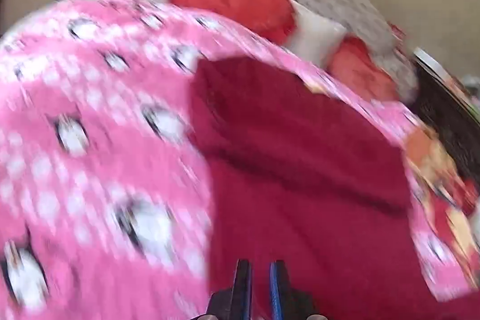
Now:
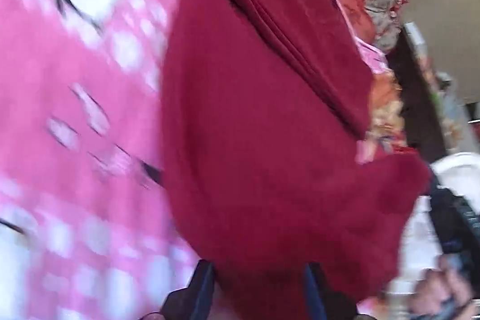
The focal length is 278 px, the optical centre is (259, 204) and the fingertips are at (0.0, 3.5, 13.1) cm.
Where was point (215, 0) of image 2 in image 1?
[240, 182]
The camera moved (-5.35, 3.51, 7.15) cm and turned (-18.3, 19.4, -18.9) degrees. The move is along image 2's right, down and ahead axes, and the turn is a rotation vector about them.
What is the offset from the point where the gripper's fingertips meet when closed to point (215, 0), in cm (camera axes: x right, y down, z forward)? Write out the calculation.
In image 1: (240, 182)
Lens distortion: too large to triangulate
Depth by eye ≈ 18.1 cm
Right of the camera ≈ -3.6 cm
Down from the camera ≈ -16.7 cm
From the fingertips = (right, down, depth) - fingertips = (-3.6, -16.7, 18.1) - (0.0, 3.5, 13.1) = (-3.6, -20.2, 5.0) cm
Between the fingers? no
